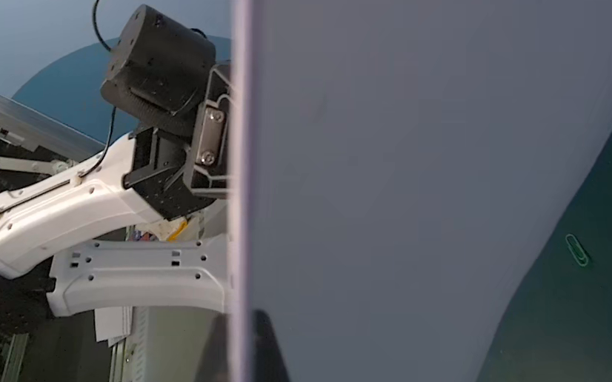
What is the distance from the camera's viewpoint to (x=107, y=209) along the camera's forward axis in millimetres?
418

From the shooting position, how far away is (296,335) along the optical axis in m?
0.105

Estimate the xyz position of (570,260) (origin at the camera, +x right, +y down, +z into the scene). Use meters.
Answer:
(0.221, 0.047, 0.493)

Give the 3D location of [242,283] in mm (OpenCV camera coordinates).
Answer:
(-11, 14, 89)

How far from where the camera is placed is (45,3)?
2.062 feet

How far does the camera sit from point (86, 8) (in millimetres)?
646

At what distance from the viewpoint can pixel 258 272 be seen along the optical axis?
0.294ft

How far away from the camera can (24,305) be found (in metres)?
0.503

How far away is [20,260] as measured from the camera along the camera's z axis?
0.462 meters

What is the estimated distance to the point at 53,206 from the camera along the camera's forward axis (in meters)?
0.423

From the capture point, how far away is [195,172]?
36.6 cm
